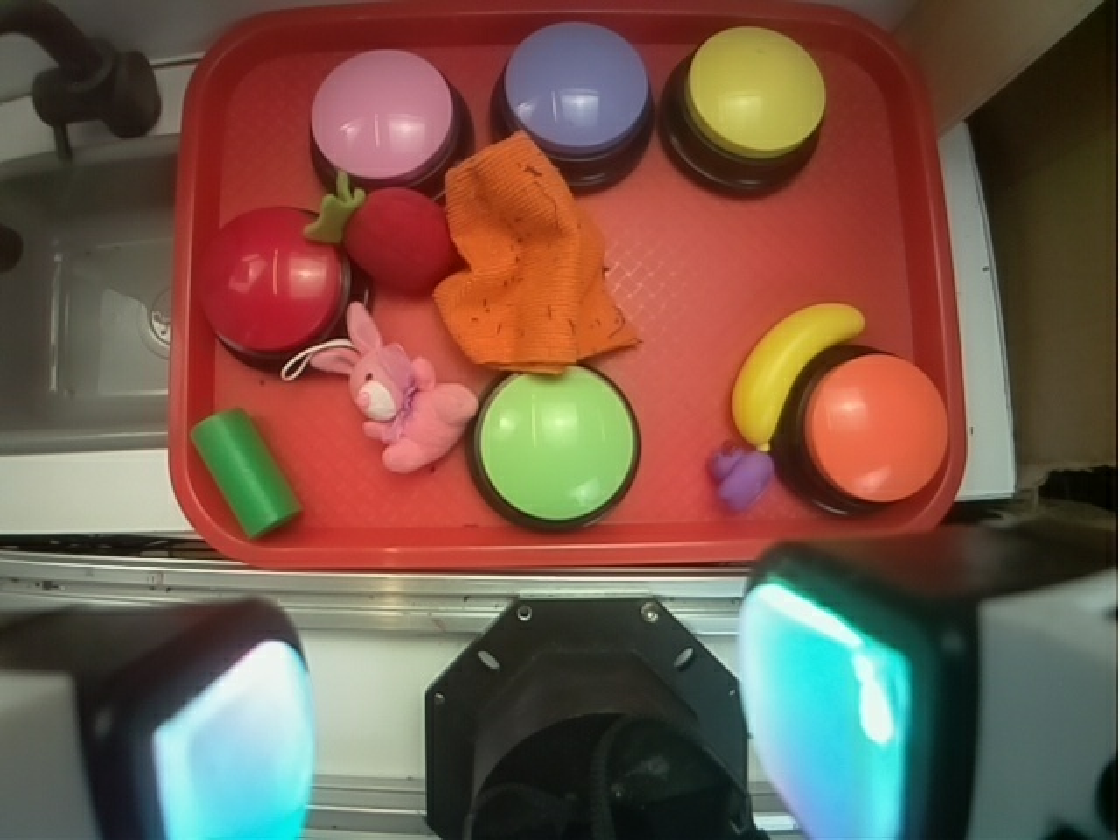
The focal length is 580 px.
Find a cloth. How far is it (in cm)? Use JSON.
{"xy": [529, 263], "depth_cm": 25.4}
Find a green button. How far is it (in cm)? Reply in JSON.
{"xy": [557, 445], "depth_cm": 26.1}
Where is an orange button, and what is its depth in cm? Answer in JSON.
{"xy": [875, 427], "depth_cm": 25.9}
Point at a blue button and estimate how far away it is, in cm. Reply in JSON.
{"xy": [576, 88], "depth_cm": 26.8}
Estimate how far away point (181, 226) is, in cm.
28.8
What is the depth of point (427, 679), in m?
0.290
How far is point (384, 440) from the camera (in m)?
0.276
